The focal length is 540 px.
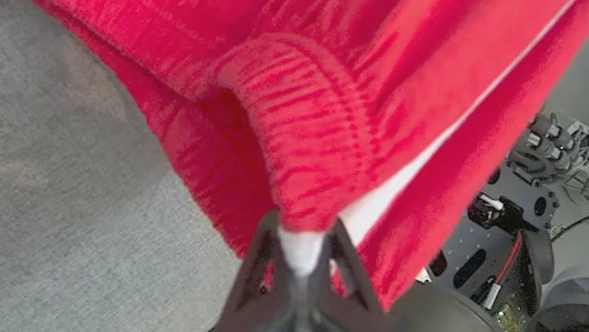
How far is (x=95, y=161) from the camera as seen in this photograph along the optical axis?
200 mm

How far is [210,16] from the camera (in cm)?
16.3

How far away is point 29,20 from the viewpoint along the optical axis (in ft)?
0.58

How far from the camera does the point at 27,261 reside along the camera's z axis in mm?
193

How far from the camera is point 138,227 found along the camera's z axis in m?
0.22

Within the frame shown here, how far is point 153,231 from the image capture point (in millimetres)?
220

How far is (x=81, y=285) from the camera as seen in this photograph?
0.21m

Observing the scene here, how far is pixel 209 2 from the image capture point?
164mm

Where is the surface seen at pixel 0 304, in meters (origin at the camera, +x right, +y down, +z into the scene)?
(-0.103, 0.049, 0.190)

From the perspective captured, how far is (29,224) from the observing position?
19.0 centimetres
